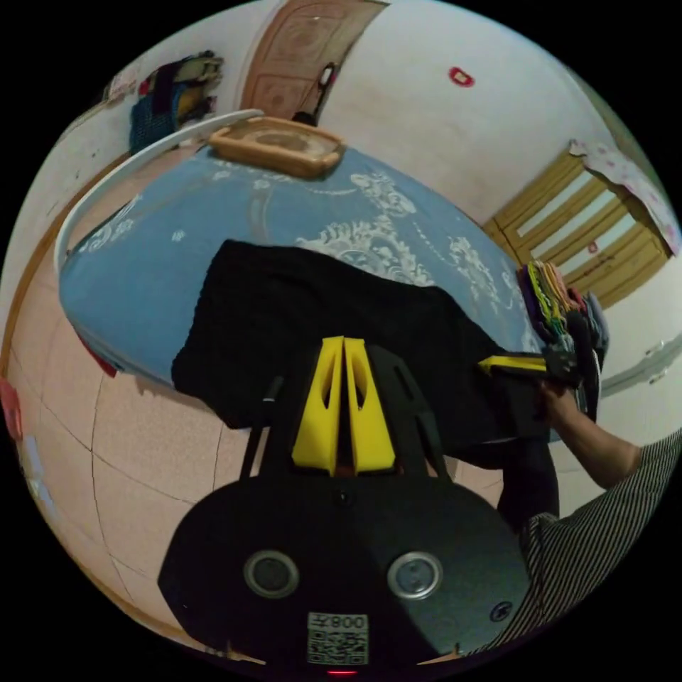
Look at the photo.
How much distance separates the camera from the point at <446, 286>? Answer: 579 millimeters
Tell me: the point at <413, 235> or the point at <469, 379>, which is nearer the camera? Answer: the point at <469, 379>
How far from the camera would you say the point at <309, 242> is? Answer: 416 millimeters
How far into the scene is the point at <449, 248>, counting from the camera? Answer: 688 millimeters
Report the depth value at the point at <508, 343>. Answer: 650 millimeters
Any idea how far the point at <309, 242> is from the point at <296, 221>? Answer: 79 millimeters
